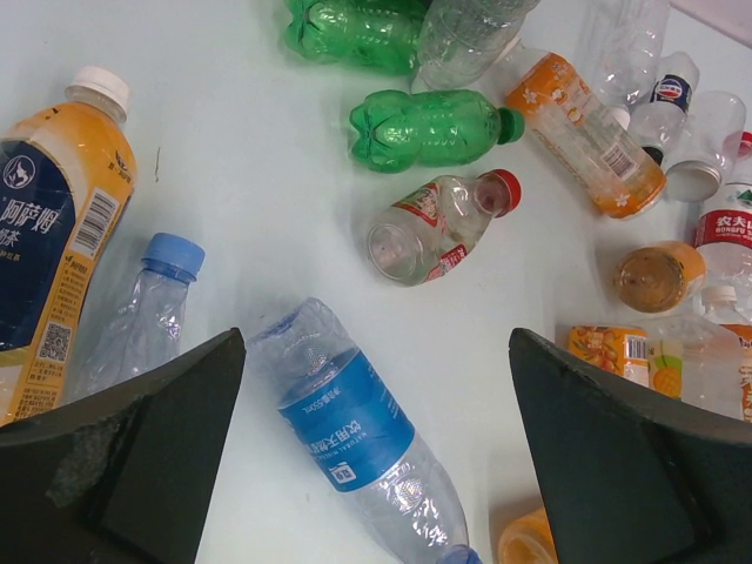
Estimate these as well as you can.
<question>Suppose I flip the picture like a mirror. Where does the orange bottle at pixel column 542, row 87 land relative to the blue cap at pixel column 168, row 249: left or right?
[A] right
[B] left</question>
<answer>[B] left</answer>
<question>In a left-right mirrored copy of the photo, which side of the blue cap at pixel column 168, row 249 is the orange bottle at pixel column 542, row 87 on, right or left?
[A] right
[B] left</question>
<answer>[B] left</answer>
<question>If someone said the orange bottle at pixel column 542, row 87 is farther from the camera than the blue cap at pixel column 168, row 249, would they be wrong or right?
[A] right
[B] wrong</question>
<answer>[A] right</answer>
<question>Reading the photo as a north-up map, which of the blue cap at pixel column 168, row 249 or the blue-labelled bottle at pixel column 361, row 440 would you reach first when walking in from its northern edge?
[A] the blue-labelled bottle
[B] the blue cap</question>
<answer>[B] the blue cap</answer>
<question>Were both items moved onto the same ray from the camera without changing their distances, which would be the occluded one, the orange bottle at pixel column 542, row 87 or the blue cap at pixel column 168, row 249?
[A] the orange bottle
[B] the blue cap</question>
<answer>[A] the orange bottle</answer>
